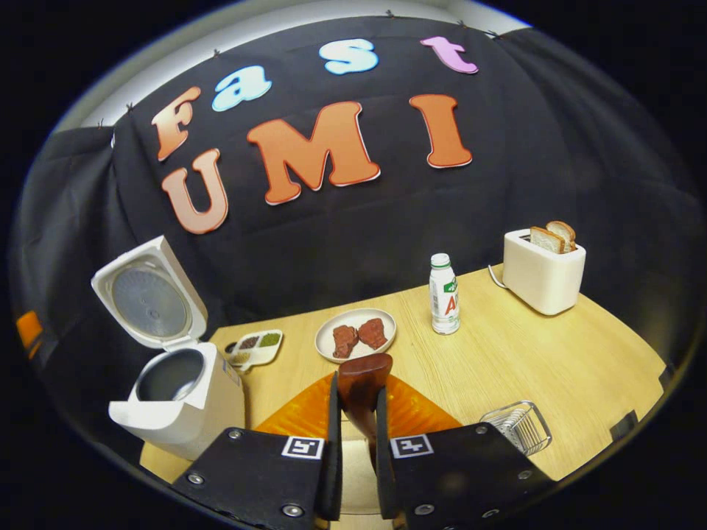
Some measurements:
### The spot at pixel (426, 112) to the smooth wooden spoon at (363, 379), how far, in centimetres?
79.3 centimeters

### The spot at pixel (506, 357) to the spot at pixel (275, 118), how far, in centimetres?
91.5 centimeters

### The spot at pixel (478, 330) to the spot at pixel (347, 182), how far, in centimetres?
57.0 centimeters

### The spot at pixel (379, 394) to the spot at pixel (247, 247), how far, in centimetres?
74.6 centimeters

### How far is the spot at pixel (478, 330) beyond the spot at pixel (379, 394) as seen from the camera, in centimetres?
34.0 centimeters

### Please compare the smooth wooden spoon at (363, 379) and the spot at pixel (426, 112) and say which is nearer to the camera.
the smooth wooden spoon at (363, 379)

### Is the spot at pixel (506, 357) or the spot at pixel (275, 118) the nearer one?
the spot at pixel (506, 357)

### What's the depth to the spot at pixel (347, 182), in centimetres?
66.4 centimeters

